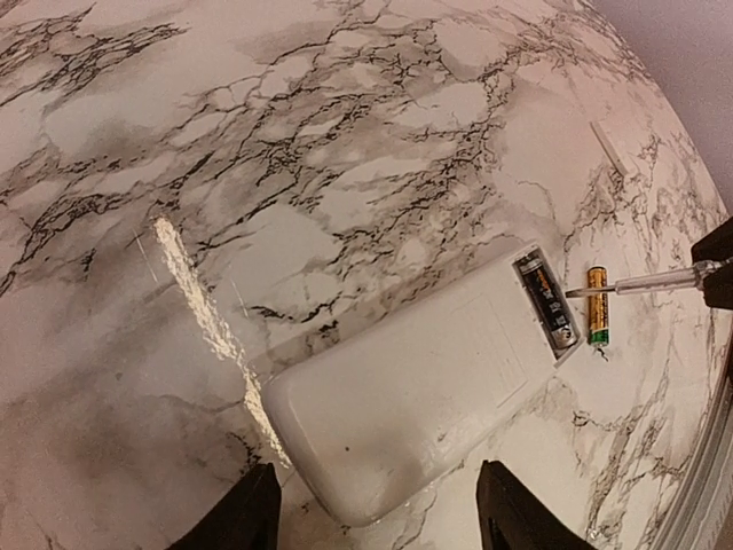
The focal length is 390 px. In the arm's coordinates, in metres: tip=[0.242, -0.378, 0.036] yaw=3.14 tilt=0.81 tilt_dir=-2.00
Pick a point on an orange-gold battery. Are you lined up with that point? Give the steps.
Orange-gold battery: at (597, 274)
Going straight down, the gripper lands at: (363, 477)
Offset right in the image ≈ 0.137 m
Offset up in the image ≈ 0.079 m
Image right, in the arm's axes = (cos(yaw), sin(yaw)) = (cos(3.14), sin(3.14)) = (-1.000, 0.002)
Image up, in the arm's axes = (-sin(yaw), cos(yaw)) = (-0.002, -1.000)
Move = offset right · image right + offset up · image up = 0.137 · (-1.000, 0.002) + 0.079 · (-0.002, -1.000) = (-0.137, -0.079) m
Goal = tip + move = (0.242, -0.378) + (-0.137, -0.079) = (0.105, -0.457) m
Length of the move = √((-0.137)² + (-0.079)²) = 0.158 m
Lined up (within 0.02 m)? 0.158 ≥ 0.02, so no
